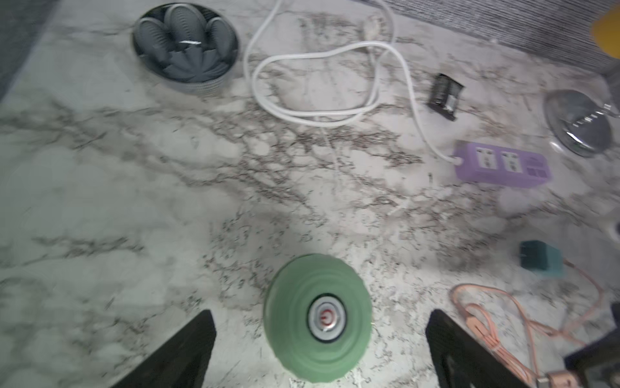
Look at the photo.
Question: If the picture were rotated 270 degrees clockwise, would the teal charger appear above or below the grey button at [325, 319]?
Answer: above

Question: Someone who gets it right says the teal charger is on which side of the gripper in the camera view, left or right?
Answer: right

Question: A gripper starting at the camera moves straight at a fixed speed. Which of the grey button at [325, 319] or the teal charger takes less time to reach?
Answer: the grey button

